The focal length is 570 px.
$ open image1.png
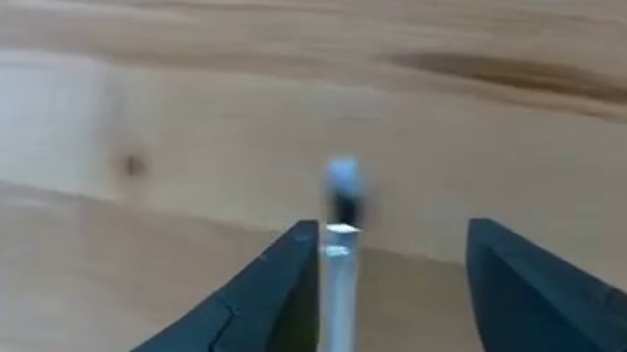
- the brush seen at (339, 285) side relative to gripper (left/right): left
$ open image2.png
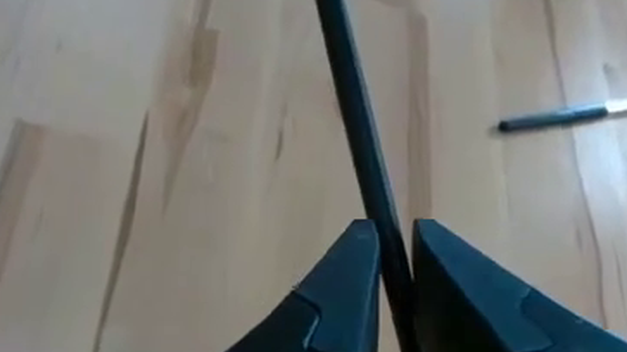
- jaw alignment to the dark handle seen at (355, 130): 1 cm to the left / 2 cm up
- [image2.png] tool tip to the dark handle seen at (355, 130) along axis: 1 cm
